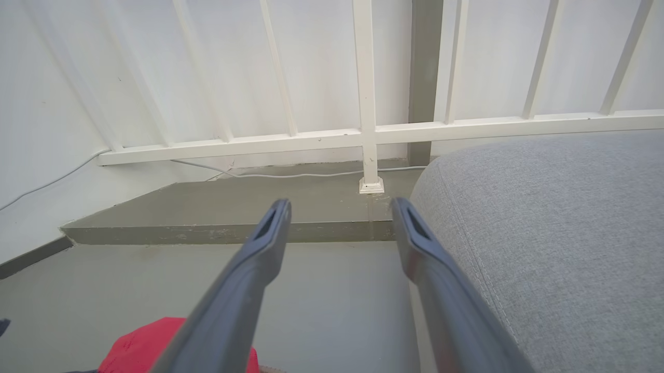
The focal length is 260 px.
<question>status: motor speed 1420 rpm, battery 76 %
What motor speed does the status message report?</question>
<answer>The reported motor speed is 1420 rpm.</answer>
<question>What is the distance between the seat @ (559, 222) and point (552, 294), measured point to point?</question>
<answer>about 77 mm</answer>
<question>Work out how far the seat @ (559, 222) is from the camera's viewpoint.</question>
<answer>about 220 mm</answer>
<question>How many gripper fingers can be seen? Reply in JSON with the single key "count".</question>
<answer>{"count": 2}</answer>
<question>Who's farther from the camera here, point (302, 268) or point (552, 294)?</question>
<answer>point (302, 268)</answer>
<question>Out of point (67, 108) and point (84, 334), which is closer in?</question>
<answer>point (84, 334)</answer>
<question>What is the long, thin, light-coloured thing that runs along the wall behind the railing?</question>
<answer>A cable</answer>
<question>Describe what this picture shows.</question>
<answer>A gripper's two dark fingers point toward a white railing in front of a pale wall, with a grey fabric-covered piece of furniture on the right and something red at the lower left.</answer>
